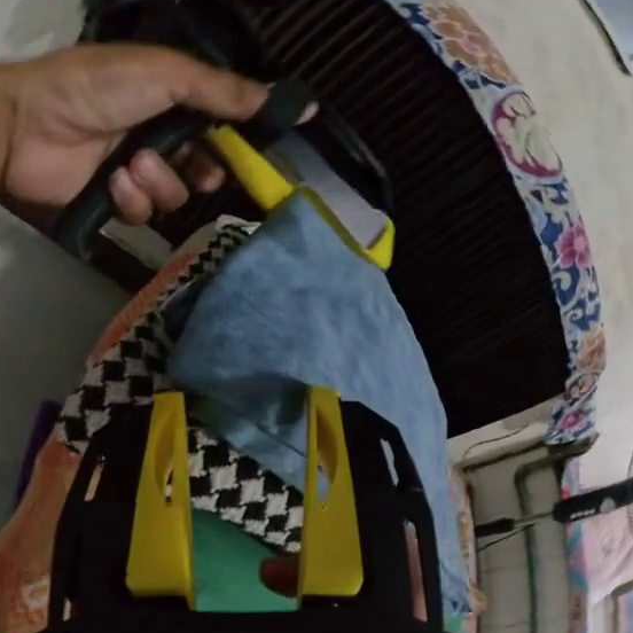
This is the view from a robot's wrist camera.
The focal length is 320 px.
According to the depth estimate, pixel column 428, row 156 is sixty-five centimetres from the camera.
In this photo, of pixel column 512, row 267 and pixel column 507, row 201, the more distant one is pixel column 512, row 267.
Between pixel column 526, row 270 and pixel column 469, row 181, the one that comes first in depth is pixel column 469, row 181.
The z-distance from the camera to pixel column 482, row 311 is eighty-eight centimetres.
